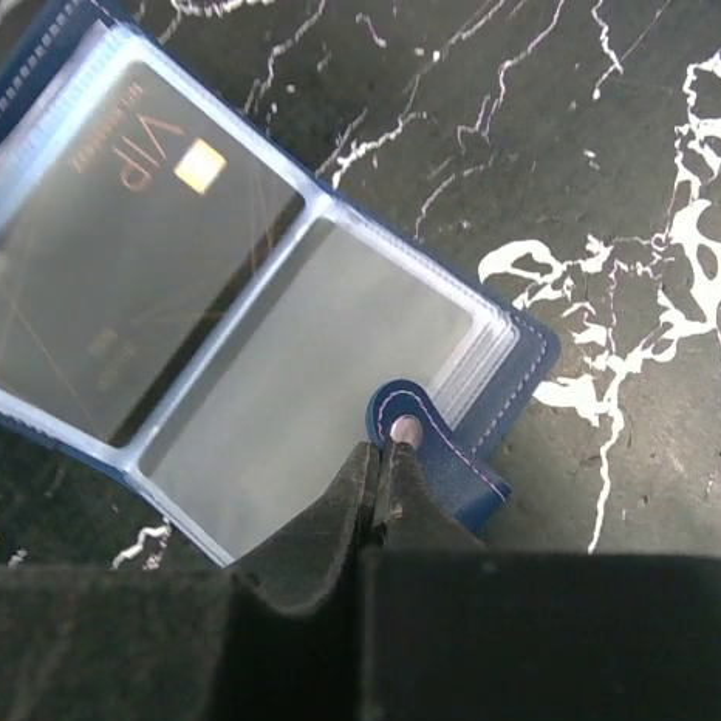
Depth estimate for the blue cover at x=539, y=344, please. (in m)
0.177

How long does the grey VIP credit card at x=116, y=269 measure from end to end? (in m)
0.083

